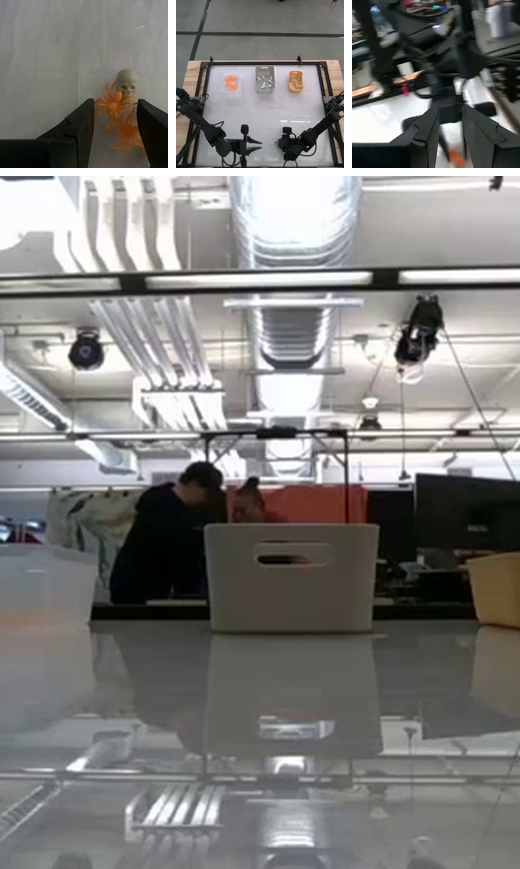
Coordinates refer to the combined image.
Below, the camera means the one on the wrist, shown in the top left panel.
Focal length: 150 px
In the tool frame, what is the left/right and up/down move toward the orange spider @ <113, 102> in cm? The move is 0.3 centimetres to the left and 0.2 centimetres up.
remaining end effector advance to the small grey skull @ <126, 81> in cm? Around 1.3 centimetres to go.
Could you work out how far sideways the hand must move to line up with the small grey skull @ <126, 81> in cm? My estimate is 0.7 centimetres to the right.
